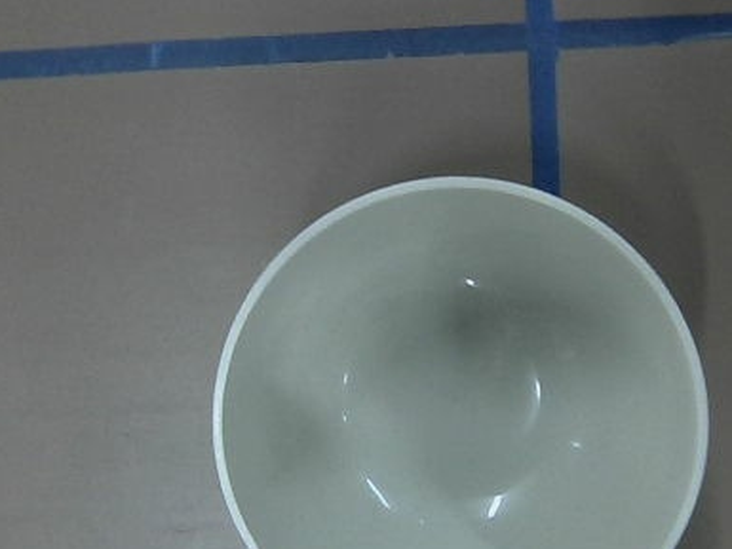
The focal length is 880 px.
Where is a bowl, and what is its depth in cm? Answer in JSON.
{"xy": [461, 422], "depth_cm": 33.9}
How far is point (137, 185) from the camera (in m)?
0.32
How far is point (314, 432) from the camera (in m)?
0.33
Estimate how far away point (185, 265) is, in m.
0.33
